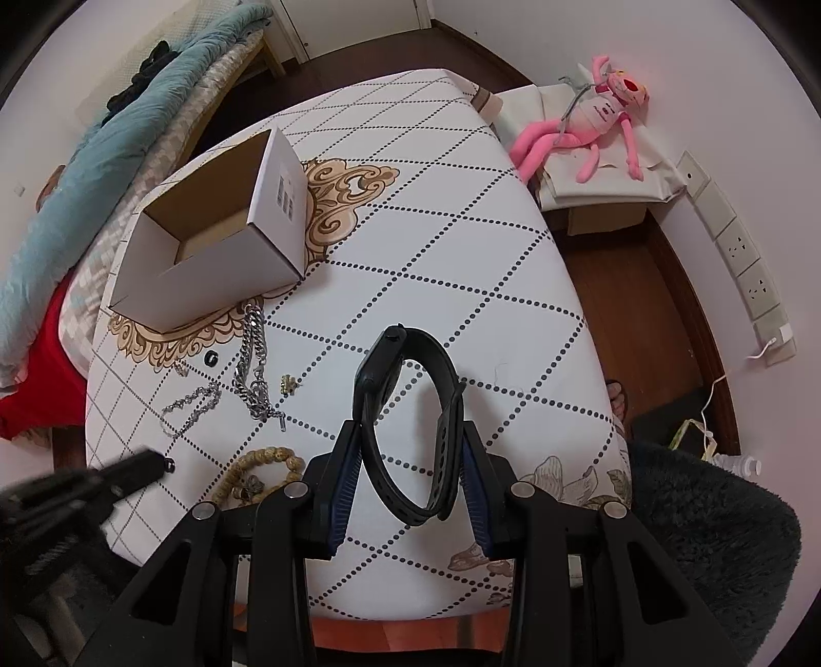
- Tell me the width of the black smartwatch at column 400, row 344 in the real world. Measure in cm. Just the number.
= 4.0
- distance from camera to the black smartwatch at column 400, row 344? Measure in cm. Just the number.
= 13.0
